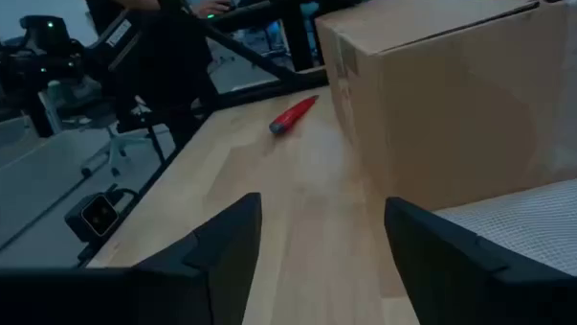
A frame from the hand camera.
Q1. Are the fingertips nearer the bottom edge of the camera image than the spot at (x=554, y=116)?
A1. Yes

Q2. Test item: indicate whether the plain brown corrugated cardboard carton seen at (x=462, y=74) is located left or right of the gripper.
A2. Right

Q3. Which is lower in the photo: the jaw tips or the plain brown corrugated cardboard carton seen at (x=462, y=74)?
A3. The jaw tips

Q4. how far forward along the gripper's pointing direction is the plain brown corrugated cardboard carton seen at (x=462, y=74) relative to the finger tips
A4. 0.141 meters

